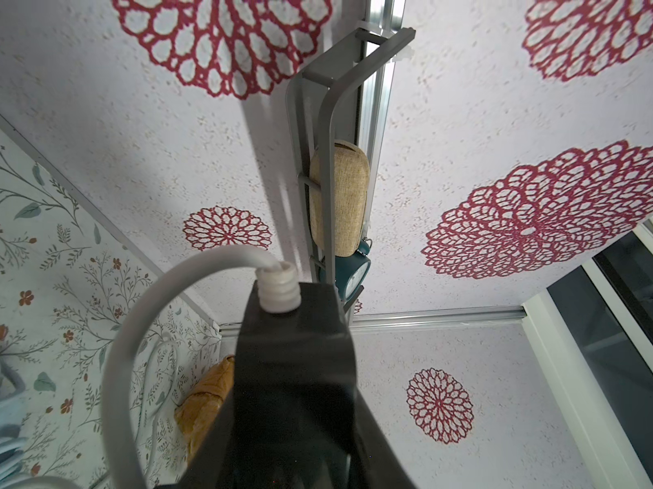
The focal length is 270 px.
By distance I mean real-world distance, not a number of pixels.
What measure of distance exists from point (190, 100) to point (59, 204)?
21.4cm

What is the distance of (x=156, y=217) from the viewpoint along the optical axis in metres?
0.456

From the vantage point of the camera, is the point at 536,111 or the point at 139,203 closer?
the point at 536,111

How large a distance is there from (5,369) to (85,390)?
0.359 ft

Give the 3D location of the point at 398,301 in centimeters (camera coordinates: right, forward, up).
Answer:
(20.1, 82.4, -15.7)

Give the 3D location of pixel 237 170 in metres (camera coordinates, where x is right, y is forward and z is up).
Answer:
(-0.136, 0.396, 0.103)

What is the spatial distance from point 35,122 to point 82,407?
343 mm

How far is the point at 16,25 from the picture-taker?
225mm

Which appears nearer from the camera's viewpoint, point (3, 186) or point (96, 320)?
point (3, 186)

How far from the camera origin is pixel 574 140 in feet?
1.309

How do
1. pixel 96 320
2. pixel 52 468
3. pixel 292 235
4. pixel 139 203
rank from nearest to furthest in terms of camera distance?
pixel 52 468, pixel 96 320, pixel 139 203, pixel 292 235

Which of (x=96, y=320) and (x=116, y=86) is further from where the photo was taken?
(x=96, y=320)

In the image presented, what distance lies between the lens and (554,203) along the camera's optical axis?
1.650 ft

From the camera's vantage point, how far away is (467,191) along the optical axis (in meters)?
0.462

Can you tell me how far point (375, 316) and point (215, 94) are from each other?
75.6cm

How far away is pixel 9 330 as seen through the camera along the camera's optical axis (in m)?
0.252

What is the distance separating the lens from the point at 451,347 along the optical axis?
0.872 metres

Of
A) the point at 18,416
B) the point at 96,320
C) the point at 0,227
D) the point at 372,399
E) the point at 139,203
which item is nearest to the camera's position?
the point at 18,416

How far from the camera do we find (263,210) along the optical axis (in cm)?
47.2

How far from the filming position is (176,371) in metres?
0.555

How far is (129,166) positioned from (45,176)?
92 mm

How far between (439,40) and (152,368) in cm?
62.1

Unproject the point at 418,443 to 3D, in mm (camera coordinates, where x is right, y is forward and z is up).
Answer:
(235, 751, -489)
